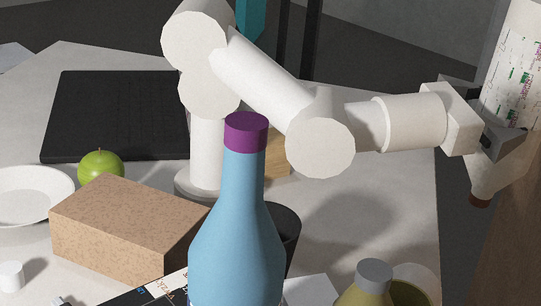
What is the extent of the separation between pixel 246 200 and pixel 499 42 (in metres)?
0.43

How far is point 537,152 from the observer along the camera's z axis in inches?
42.45

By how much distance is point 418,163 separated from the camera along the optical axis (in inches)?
38.50

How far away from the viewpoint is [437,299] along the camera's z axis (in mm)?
631

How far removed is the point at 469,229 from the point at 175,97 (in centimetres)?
139.0

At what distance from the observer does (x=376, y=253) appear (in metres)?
0.77

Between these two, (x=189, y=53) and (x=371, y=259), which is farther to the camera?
(x=189, y=53)

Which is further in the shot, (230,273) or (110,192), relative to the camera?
(110,192)

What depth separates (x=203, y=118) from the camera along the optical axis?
729mm

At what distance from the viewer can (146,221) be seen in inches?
26.63

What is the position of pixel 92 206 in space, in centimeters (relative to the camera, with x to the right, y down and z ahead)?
(-20.9, 6.3, 69.3)

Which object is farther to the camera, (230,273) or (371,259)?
(371,259)

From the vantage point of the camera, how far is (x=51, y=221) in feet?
2.25

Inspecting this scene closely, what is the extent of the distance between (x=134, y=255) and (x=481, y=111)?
17.84 inches

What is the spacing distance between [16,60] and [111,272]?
1.41m

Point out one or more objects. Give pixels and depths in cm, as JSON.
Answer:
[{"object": "box", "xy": [125, 229], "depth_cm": 66.0}, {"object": "bottle", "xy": [510, 101], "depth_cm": 69.6}, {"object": "cap", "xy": [11, 276], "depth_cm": 64.1}, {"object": "laptop", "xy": [117, 116], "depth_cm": 100.7}]

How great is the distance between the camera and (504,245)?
46.70 inches

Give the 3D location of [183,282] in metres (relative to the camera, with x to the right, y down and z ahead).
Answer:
(-0.086, 0.129, 0.586)
